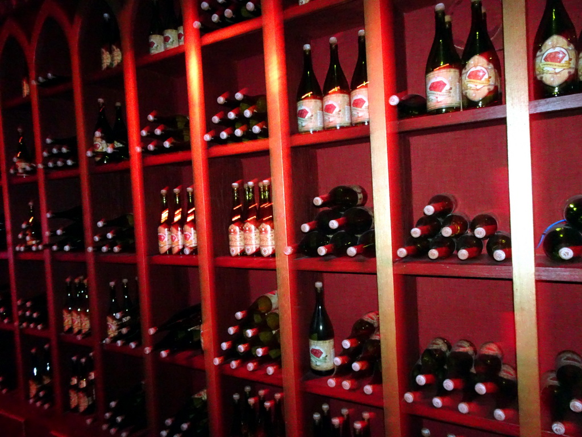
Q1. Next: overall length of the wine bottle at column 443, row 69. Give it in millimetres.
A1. It's 296 mm long.

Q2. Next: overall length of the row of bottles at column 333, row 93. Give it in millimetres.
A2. It's 346 mm long.

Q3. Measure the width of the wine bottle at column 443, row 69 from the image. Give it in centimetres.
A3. That'd be about 9.4 cm.

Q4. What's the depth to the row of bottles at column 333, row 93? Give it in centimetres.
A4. Approximately 179.1 cm.

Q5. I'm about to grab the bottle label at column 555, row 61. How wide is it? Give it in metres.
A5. About 0.116 m.

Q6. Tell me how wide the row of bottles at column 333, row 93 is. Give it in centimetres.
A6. Around 23.2 cm across.

